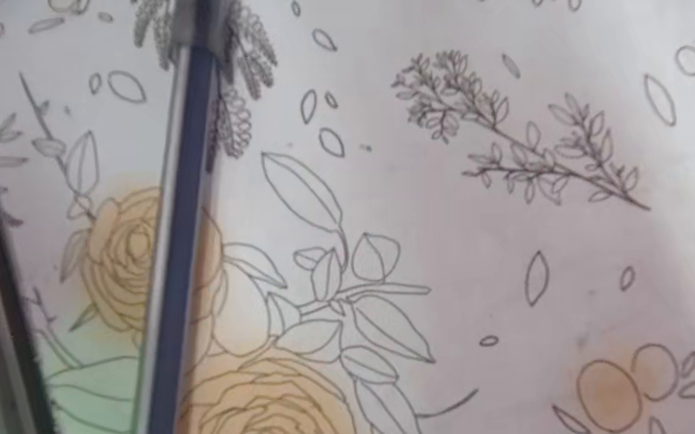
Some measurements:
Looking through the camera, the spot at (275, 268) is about 11 cm away.
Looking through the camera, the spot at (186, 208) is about 12 cm away.
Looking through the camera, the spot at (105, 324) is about 11 cm away.
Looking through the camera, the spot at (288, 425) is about 10 cm away.
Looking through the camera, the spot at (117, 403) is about 11 cm away.
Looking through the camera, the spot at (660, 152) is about 12 cm away.
